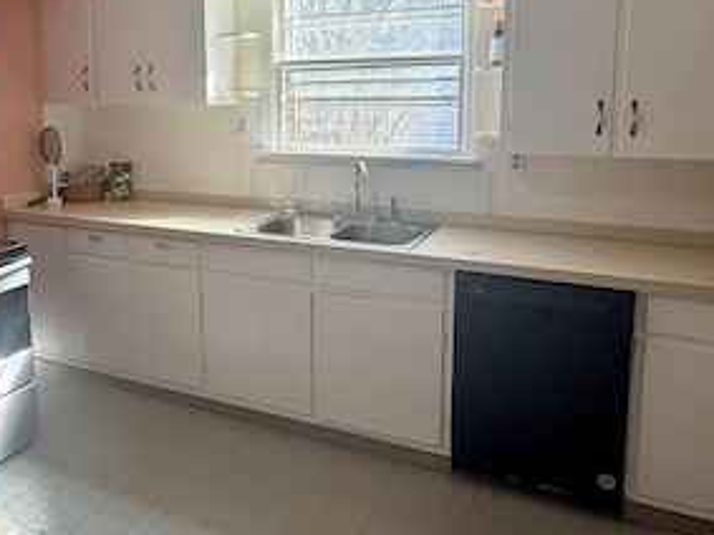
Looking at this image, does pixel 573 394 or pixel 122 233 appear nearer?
pixel 573 394

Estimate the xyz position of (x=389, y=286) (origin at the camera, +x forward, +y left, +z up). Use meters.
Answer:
(2.71, -0.11, -0.06)

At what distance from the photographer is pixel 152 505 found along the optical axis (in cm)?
255

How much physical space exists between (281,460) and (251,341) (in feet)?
1.65

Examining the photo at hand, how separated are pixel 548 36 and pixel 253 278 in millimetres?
1557

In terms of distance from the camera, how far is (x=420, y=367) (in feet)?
8.98

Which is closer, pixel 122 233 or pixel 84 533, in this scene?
pixel 84 533

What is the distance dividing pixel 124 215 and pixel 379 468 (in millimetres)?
1689

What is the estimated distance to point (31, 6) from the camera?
337cm

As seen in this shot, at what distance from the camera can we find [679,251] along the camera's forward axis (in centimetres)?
269

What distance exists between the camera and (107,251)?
10.5 feet

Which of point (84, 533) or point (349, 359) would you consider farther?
point (349, 359)

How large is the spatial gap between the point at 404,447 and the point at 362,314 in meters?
0.58

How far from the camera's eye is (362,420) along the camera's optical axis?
2.91m

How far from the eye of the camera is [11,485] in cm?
261

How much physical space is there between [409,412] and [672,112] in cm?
149

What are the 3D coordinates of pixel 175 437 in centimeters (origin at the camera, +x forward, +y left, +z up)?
(301, 82, -73)

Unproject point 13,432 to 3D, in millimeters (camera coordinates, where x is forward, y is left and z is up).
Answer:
(2764, 1435, -670)

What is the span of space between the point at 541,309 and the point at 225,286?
4.39ft

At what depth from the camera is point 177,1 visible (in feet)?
10.1

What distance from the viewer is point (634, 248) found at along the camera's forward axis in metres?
2.73
